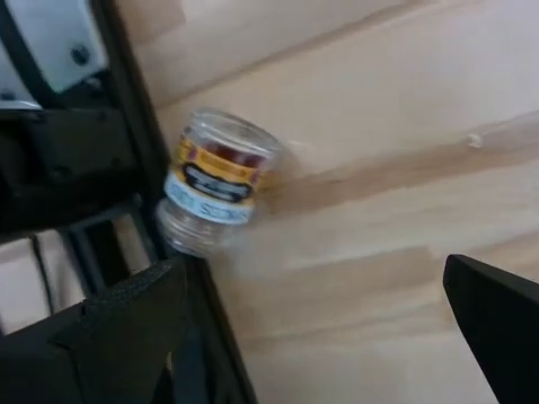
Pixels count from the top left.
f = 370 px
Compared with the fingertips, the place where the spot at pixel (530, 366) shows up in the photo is lower.
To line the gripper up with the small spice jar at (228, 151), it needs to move 3.2 cm left.
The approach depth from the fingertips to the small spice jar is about 4.4 cm.
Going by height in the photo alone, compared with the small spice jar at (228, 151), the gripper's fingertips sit lower.
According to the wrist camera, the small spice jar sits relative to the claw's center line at 2.7 cm up.
